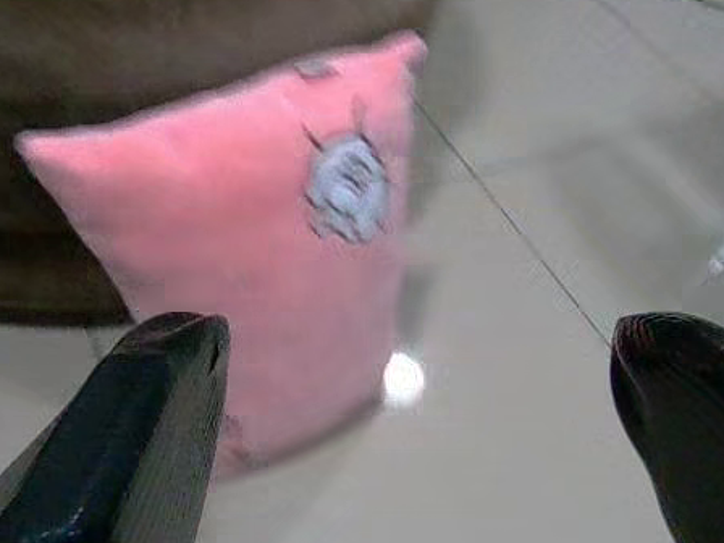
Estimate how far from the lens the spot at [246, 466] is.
about 61.7 centimeters
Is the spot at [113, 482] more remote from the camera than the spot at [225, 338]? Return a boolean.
false
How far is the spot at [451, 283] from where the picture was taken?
about 82.9 centimeters
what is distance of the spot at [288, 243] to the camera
about 45.8 centimeters
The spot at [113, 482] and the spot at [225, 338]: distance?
about 4.5 centimeters
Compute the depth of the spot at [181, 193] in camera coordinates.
about 41.1 centimeters
